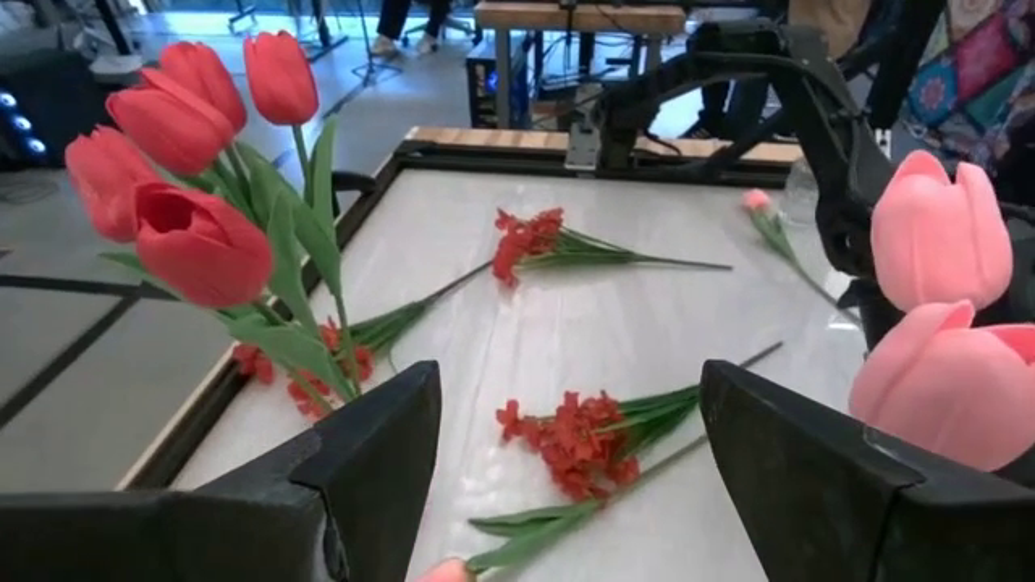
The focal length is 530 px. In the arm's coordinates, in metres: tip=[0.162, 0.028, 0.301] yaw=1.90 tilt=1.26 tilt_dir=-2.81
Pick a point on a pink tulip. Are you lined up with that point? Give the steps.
Pink tulip: pixel (940, 236)
Where the gripper would land, going straight down: below the image
Offset right in the image ~ 0.106 m
Offset up in the image ~ 0.050 m
Image right, in the arm's axes = (cos(yaw), sin(yaw)) = (cos(1.90), sin(1.90)) = (-0.323, 0.946)
Image up, in the arm's axes = (-sin(yaw), cos(yaw)) = (-0.946, -0.323)
Move = offset right * image right + offset up * image up = 0.106 * (-0.323, 0.946) + 0.050 * (-0.946, -0.323) = (-0.082, 0.084) m
New position = tip + move = (0.162, 0.028) + (-0.082, 0.084) = (0.080, 0.112) m
Distance to move = sqrt((-0.082)**2 + 0.084**2) = 0.117 m
Lined up (within 0.02 m)? 0.117 >= 0.02, so no
